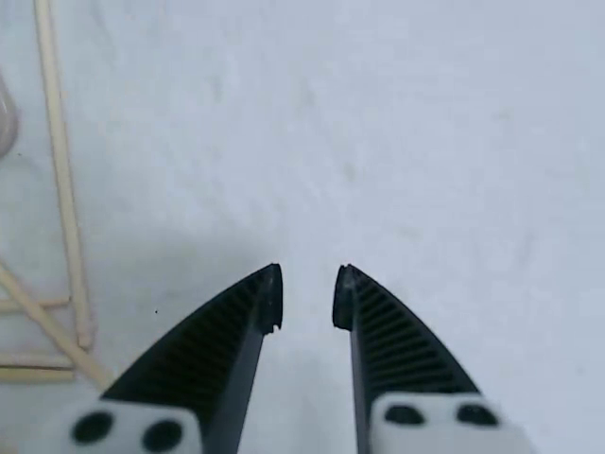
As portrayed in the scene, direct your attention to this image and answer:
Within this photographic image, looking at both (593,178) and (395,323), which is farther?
(593,178)

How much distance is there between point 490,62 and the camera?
172 millimetres

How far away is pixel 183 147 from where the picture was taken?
18.4 centimetres

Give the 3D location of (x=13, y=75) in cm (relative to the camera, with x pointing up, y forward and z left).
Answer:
(6.4, 18.9, 12.5)

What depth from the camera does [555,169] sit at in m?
0.170

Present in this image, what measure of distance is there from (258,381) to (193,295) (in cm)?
4.6

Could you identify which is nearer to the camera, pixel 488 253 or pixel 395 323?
pixel 395 323

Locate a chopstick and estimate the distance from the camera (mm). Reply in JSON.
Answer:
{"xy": [60, 170], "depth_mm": 188}

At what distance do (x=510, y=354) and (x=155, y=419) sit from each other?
14.8cm

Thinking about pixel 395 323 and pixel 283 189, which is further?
pixel 283 189

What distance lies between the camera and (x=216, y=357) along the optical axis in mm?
94

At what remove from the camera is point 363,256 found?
0.582 ft

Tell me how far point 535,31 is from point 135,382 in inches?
7.34

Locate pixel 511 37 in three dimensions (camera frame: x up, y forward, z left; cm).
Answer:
(7.3, 17.2, -8.5)

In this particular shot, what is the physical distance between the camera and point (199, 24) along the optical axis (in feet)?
0.599

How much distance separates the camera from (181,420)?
0.074 m

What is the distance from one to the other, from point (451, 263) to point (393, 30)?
0.320 feet

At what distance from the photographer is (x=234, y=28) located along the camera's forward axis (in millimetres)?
181
